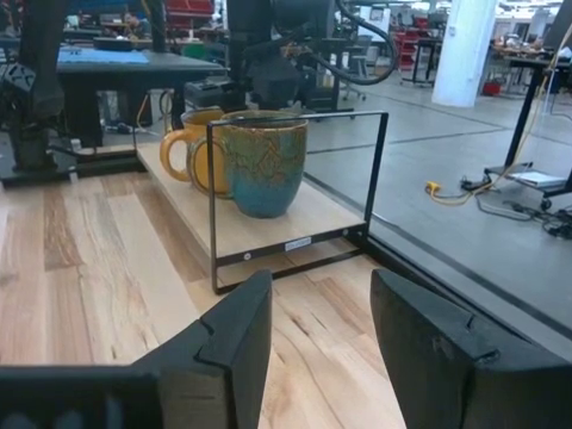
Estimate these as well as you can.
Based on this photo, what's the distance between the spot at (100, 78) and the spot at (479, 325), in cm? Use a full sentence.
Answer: The segment joining the spot at (100, 78) and the spot at (479, 325) has a length of 109.7 cm.
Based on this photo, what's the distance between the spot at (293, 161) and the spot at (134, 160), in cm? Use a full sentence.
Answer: The segment joining the spot at (293, 161) and the spot at (134, 160) has a length of 41.4 cm.
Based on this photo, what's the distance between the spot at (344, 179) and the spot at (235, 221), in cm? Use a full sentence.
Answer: The segment joining the spot at (344, 179) and the spot at (235, 221) has a length of 280.7 cm.
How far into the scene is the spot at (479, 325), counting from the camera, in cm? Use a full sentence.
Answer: The camera is separated from the spot at (479, 325) by 7.0 cm.
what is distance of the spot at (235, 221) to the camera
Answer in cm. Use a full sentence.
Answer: The z-distance from the camera to the spot at (235, 221) is 46.6 cm.
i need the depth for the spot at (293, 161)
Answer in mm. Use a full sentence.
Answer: The spot at (293, 161) has a depth from the camera of 447 mm.
